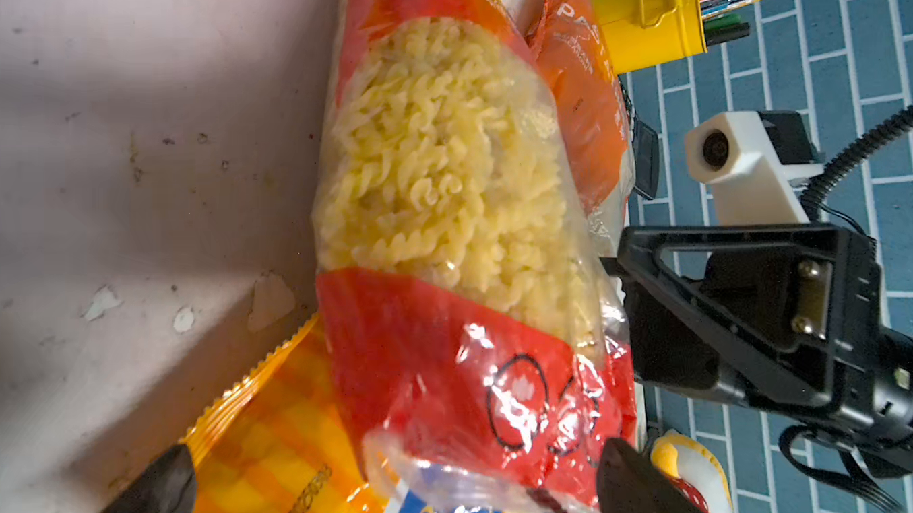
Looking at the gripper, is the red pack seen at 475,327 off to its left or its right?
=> Right
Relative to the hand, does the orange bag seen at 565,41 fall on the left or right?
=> Right
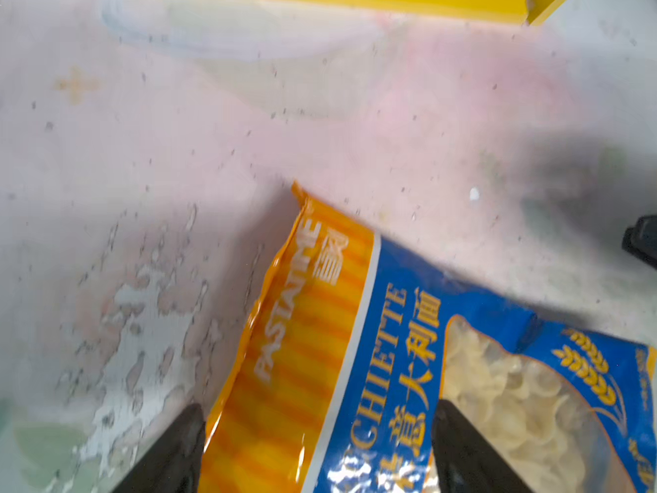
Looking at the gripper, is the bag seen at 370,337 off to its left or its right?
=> Right
